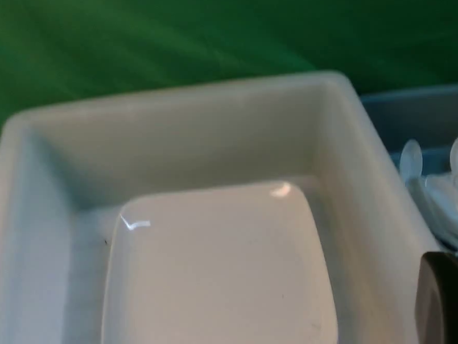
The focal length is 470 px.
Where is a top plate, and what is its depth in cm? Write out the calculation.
Location: (217, 267)
Edge pixels: (109, 262), (325, 262)
Size in pixels = 325 - 109 = 216 px
Actual size ≈ 24.4 cm
Depth = focal length · actual size / size in pixels = 470 · 24.4 / 216 = 53.1 cm
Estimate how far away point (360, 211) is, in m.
0.53
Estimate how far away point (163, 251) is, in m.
0.55
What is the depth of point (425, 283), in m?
0.10
